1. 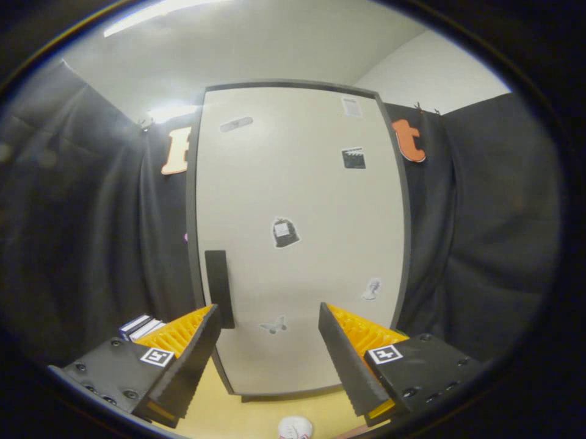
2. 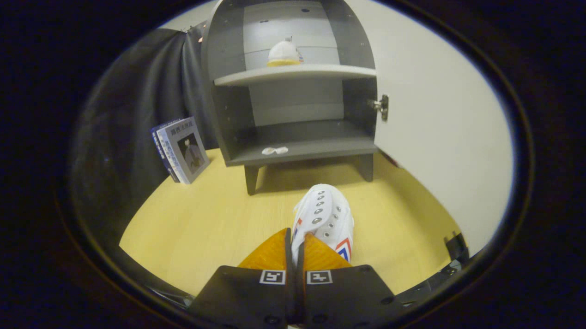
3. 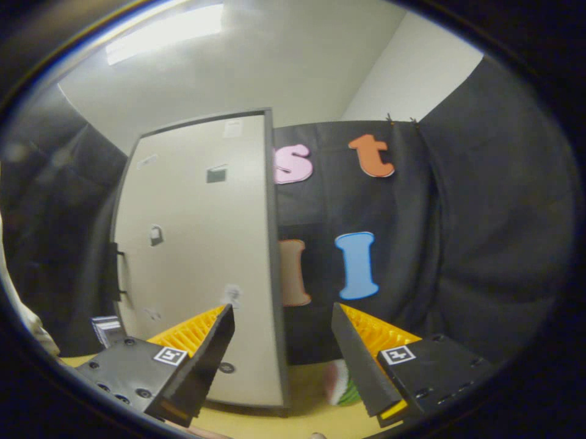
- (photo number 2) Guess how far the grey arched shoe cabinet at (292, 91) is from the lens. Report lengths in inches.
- 19.2 in
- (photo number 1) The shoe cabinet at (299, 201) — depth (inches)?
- 11.5 in
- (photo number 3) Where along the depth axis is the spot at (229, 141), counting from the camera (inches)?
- 13.6 in
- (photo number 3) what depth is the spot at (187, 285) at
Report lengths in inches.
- 10.7 in
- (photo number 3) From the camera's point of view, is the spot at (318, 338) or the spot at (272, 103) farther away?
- The spot at (272, 103)
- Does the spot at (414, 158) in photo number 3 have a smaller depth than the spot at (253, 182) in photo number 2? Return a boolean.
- False
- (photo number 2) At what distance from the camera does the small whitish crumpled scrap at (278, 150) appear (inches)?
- 12.9 in
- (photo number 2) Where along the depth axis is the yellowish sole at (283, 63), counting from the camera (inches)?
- 8.5 in
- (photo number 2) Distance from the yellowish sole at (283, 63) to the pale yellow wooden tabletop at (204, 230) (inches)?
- 17.1 in
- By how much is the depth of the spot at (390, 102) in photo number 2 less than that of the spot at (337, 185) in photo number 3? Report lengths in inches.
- 23.5 in
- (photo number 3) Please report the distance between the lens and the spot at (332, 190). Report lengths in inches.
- 32.2 in
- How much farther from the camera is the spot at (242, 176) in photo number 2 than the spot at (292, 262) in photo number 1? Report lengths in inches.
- 7.4 in
